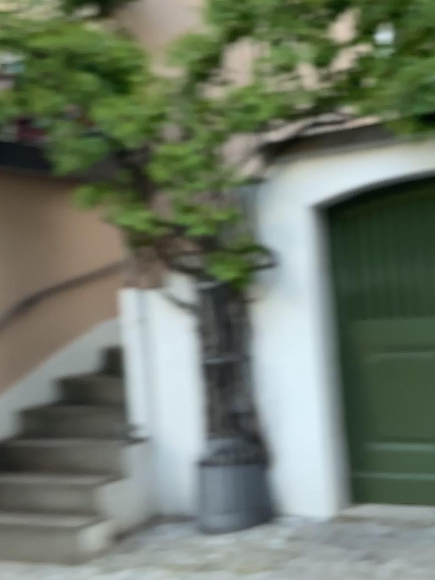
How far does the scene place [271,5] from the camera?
15.5ft

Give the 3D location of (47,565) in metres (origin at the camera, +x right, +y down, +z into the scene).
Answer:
(-0.97, 1.57, 4.81)

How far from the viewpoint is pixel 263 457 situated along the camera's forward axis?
16.4 feet

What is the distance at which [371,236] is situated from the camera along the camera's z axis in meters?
4.81

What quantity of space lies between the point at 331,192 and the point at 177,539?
221cm

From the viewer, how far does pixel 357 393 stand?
16.0 feet

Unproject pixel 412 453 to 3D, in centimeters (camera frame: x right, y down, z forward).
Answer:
(113, 94, 469)

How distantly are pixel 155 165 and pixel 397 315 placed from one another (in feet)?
5.67

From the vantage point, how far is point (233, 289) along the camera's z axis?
5002 mm

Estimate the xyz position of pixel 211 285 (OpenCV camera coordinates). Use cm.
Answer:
(-4, -3, 498)

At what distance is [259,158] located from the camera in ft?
16.1

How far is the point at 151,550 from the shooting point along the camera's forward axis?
15.4ft

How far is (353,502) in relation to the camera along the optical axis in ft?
15.9

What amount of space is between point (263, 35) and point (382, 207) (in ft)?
4.09

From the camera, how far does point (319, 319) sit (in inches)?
192
